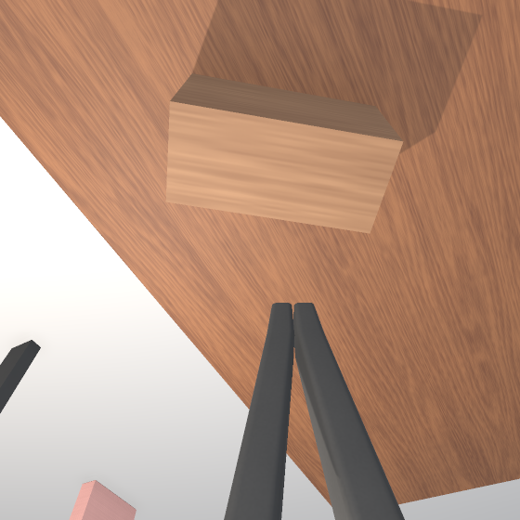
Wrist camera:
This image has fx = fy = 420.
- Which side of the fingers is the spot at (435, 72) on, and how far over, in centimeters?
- right: 9.1 cm
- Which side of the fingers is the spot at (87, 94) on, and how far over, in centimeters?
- left: 12.1 cm
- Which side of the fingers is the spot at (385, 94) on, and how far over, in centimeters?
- right: 6.4 cm
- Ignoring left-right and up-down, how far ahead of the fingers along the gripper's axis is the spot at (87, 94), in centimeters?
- approx. 15.4 cm
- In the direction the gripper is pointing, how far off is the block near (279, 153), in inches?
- approx. 3.4 in
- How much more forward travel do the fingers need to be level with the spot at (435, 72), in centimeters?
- approx. 15.0 cm
